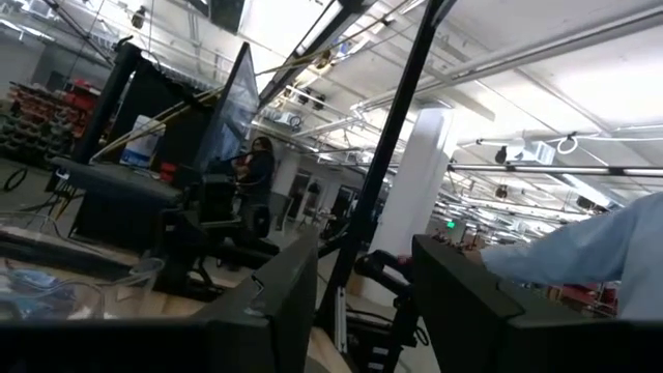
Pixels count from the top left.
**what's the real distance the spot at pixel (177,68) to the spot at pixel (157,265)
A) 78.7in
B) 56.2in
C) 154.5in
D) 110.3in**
C)

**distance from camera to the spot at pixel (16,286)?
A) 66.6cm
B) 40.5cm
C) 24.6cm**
B)

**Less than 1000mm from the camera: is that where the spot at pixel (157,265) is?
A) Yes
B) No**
A)

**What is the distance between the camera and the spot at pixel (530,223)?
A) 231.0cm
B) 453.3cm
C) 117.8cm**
B)

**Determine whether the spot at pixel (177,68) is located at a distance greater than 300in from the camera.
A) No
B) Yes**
A)

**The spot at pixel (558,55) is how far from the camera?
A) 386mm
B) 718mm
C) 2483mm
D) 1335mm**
C)

